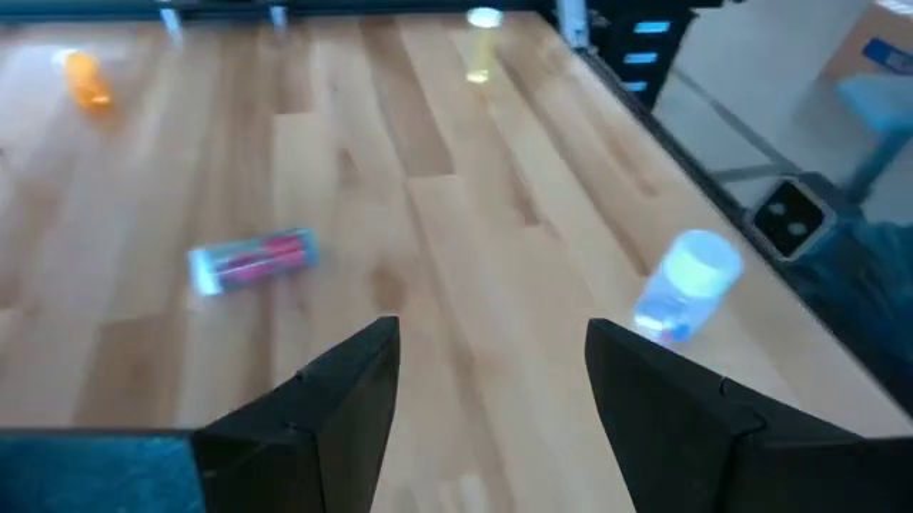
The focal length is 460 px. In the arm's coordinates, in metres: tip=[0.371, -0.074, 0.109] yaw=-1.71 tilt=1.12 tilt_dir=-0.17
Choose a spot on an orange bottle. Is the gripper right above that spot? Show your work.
Orange bottle: at (87, 84)
Where the gripper would land: (465, 505)
Error right in the image ≈ -0.308 m
Error up in the image ≈ 0.295 m
Image right, in the arm's axes = (cos(yaw), sin(yaw)) = (cos(-1.71), sin(-1.71)) = (-0.139, -0.990)
Image up, in the arm's axes = (-sin(yaw), cos(yaw)) = (0.990, -0.139)
Move = error right · image right + error up · image up = -0.308 · (-0.139, -0.990) + 0.295 · (0.990, -0.139) = (0.335, 0.264) m
New position = tip + move = (0.371, -0.074) + (0.335, 0.264) = (0.706, 0.190) m
Distance to move = √(0.335² + 0.264²) = 0.427 m
Lined up (within 0.02 m)? 0.427 ≥ 0.02, so no
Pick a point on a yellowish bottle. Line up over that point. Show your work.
Yellowish bottle: at (482, 50)
Where the gripper would land: (465, 505)
Error right in the image ≈ 0.014 m
Error up in the image ≈ 0.380 m
Image right, in the arm's axes = (cos(yaw), sin(yaw)) = (cos(-1.71), sin(-1.71)) = (-0.139, -0.990)
Image up, in the arm's axes = (-sin(yaw), cos(yaw)) = (0.990, -0.139)
Move = error right · image right + error up · image up = 0.014 · (-0.139, -0.990) + 0.380 · (0.990, -0.139) = (0.374, -0.067) m
New position = tip + move = (0.371, -0.074) + (0.374, -0.067) = (0.745, -0.141) m
Distance to move = √(0.374² + (-0.067)²) = 0.380 m
Lined up before moving (within 0.02 m)? 0.380 ≥ 0.02, so no
